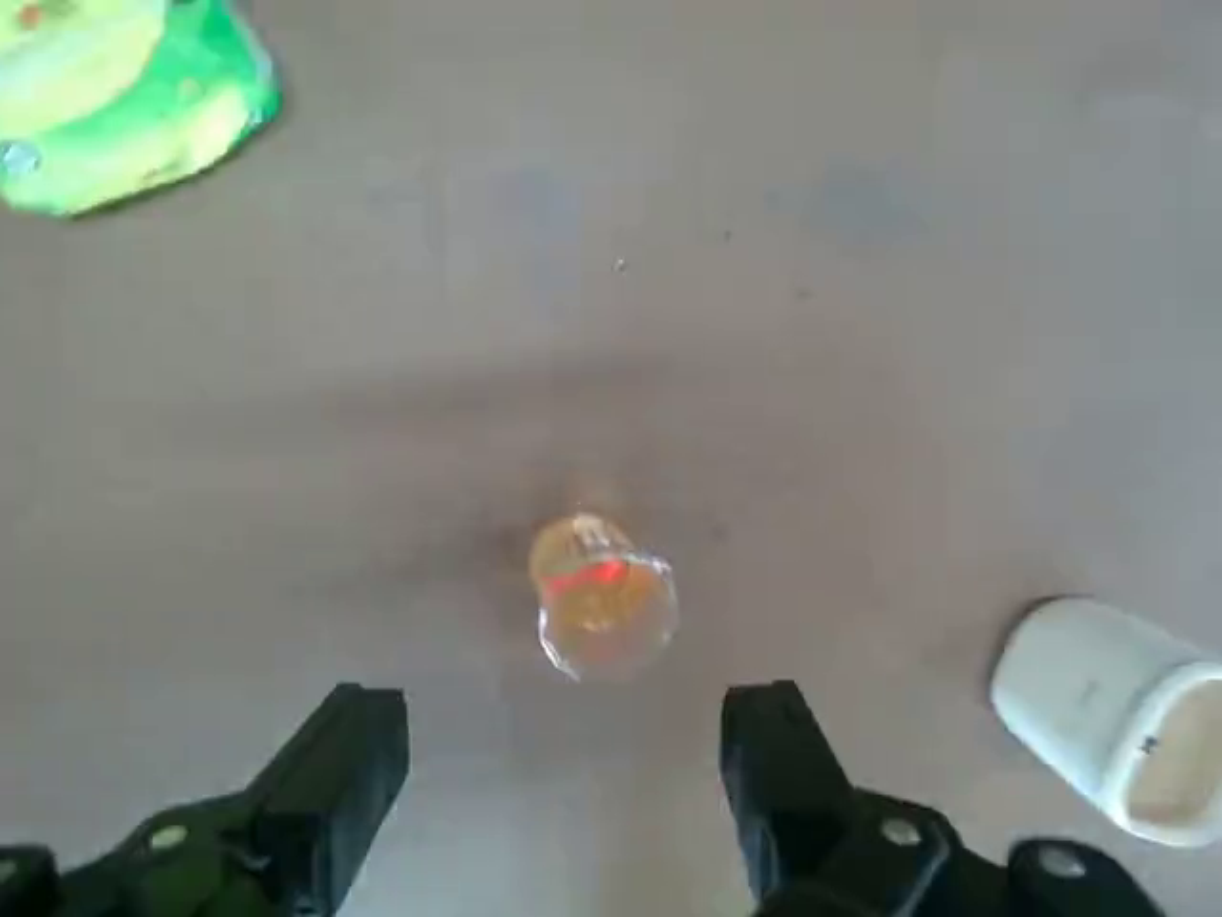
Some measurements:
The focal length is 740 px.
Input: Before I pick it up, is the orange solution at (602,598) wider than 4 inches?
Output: Nope.
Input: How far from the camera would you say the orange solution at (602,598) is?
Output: Approx. 0.479 meters.
